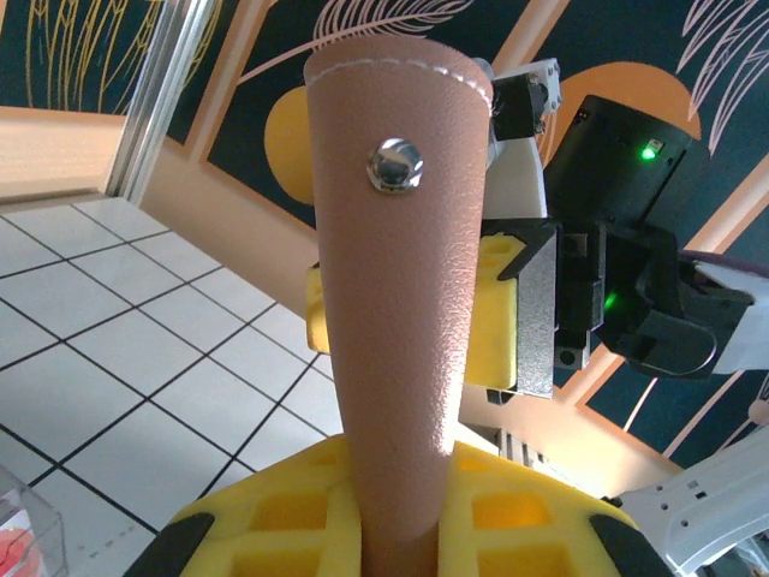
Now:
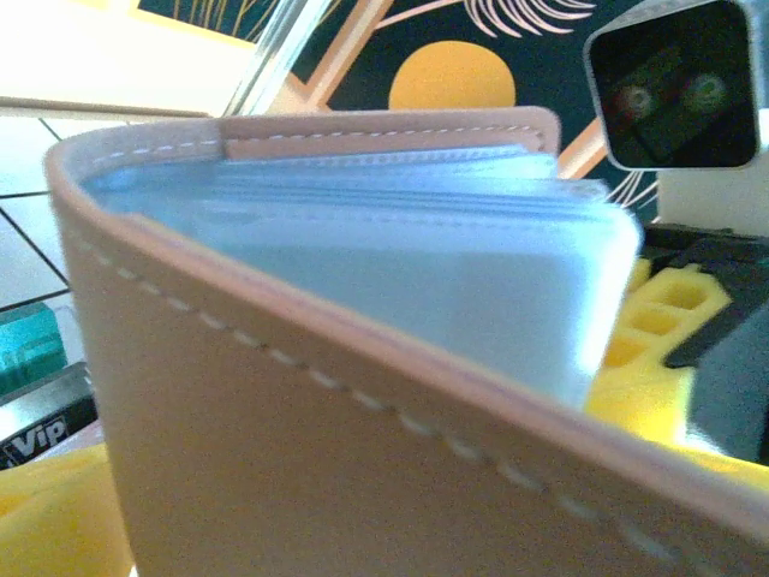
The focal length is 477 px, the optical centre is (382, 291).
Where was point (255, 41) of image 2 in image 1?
[124, 113]
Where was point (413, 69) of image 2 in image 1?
[281, 115]
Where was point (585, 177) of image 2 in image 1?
hidden
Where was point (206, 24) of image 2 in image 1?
[66, 107]
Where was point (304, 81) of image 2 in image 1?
[181, 142]
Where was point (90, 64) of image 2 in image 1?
out of view
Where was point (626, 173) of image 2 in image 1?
hidden
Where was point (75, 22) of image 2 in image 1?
out of view
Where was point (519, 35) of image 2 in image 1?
hidden
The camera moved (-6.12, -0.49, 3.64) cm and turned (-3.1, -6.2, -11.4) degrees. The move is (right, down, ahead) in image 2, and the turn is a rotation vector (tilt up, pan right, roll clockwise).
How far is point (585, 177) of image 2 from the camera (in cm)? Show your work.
Same point in image 1: hidden, so can't triangulate
Depth by eye ≈ 62.2 cm
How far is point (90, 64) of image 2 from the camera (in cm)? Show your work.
Same point in image 1: out of view, so can't triangulate
Depth by eye ≈ 50.8 cm
